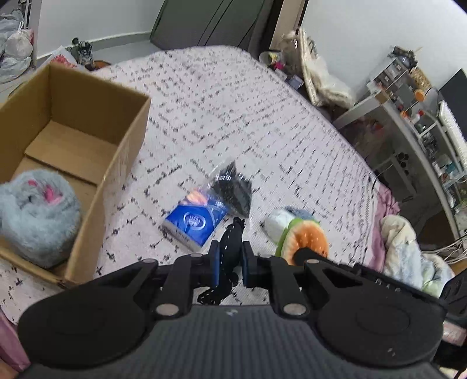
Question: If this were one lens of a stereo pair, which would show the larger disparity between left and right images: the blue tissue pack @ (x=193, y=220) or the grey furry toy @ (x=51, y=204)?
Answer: the grey furry toy

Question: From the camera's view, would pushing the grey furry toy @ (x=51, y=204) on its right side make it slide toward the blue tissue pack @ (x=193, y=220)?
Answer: no

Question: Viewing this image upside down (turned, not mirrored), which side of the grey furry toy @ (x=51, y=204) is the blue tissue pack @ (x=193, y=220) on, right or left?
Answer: left

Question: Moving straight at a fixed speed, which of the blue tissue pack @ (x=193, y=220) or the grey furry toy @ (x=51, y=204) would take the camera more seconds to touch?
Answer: the blue tissue pack

